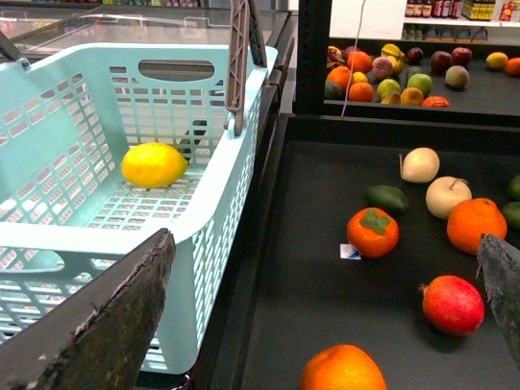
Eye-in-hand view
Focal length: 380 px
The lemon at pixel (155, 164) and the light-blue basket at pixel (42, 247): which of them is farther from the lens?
the lemon

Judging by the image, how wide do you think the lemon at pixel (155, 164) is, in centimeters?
6.2 cm

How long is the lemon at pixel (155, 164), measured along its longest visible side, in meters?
0.087 m

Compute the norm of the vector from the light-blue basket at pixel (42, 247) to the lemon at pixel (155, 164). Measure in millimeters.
330 mm

